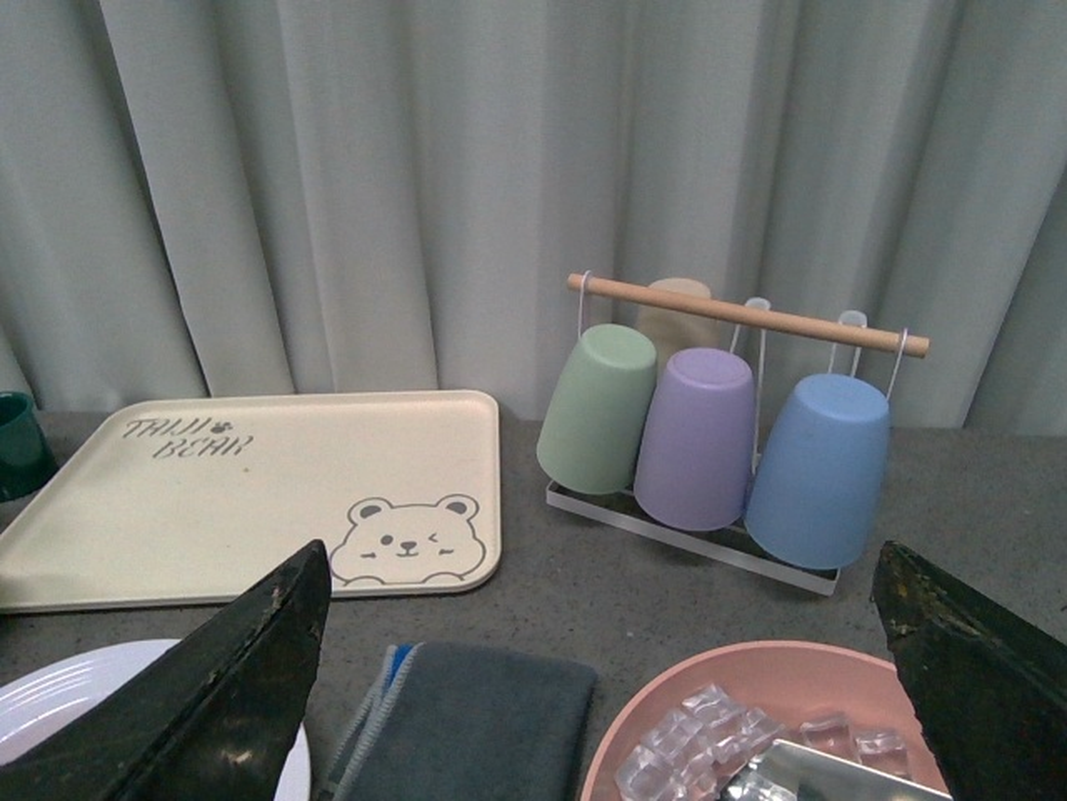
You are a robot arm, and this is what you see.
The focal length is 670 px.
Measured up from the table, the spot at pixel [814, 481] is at 11.5 cm.
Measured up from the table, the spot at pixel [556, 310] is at 12.0 cm.
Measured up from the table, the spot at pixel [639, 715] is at 9.1 cm.
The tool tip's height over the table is 28.0 cm.
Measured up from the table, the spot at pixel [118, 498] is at 0.0 cm.
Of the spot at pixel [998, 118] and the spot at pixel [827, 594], the spot at pixel [998, 118] is higher.
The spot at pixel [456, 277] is 14.2 cm above the table.
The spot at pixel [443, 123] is 27.6 cm above the table.
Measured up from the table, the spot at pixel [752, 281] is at 13.2 cm.
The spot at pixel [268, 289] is 13.3 cm above the table.
